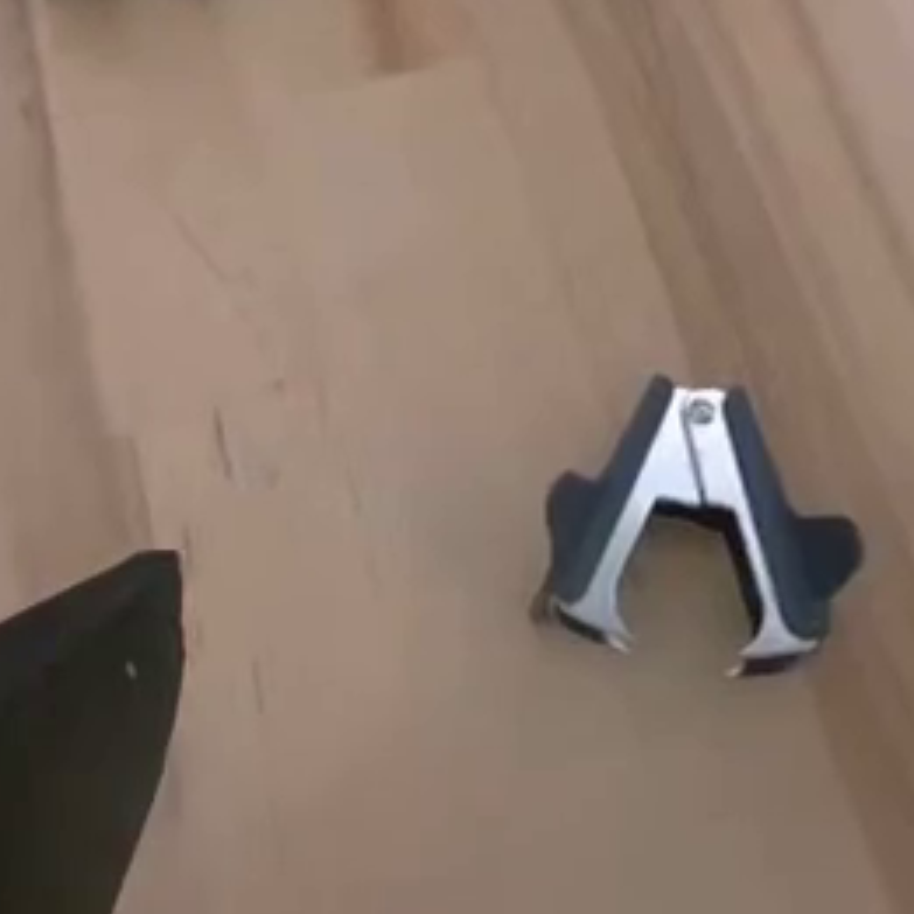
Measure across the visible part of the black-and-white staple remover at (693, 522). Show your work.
Physical span ~ 5.1 cm
Opposite edges: (550, 491), (858, 558)
Span in pixels = sqrt((858 - 550)**2 + (558 - 491)**2) = 315 px
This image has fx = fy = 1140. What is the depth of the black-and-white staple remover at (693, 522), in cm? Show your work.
Depth = focal length * physical span / span in pixels = 1140 * 5.1 / 315 = 18.5 cm
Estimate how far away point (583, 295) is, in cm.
23.0
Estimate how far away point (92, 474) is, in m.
0.215
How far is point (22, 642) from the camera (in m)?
0.083
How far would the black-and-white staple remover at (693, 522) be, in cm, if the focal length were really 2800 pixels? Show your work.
Depth = focal length * physical span / span in pixels = 2800 * 5.1 / 315 = 45.3 cm
